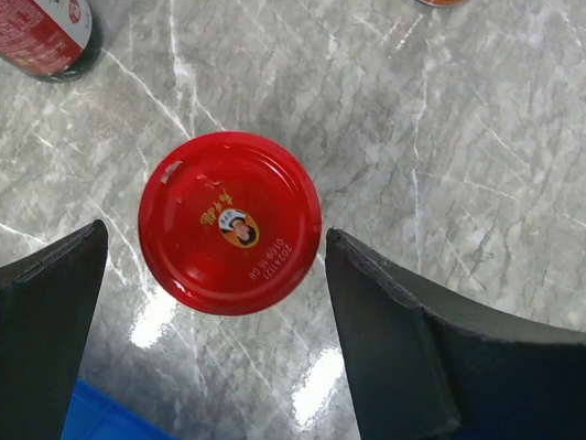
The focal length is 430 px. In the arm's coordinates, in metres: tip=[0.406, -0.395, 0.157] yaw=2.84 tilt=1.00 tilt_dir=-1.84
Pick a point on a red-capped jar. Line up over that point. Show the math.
Red-capped jar: at (229, 215)
Where the gripper would land: (215, 235)
Error right in the picture ≈ 0.005 m
Error up in the picture ≈ 0.007 m
Picture right, in the arm's axes = (cos(yaw), sin(yaw)) = (cos(2.84), sin(2.84)) = (-0.955, 0.297)
Picture up, in the arm's axes = (-sin(yaw), cos(yaw)) = (-0.297, -0.955)
Move = error right × picture right + error up × picture up = 0.005 × (-0.955, 0.297) + 0.007 × (-0.297, -0.955) = (-0.007, -0.005) m
Goal = tip + move = (0.406, -0.395) + (-0.007, -0.005) = (0.399, -0.400) m
Length of the move = √((-0.007)² + (-0.005)²) = 0.009 m
Already lined up (within 0.02 m)? 0.009 < 0.02, so yes
